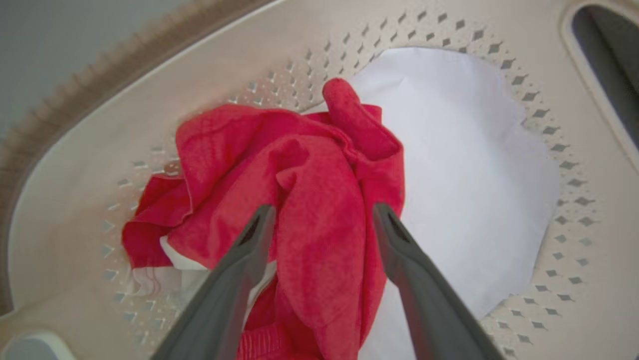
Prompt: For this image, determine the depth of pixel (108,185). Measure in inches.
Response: About 5.2 inches.

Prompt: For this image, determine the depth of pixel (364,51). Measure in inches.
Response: About 6.9 inches.

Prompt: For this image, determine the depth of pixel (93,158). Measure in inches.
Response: About 4.6 inches.

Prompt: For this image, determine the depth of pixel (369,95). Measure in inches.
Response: About 7.2 inches.

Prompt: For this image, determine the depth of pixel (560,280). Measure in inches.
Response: About 5.6 inches.

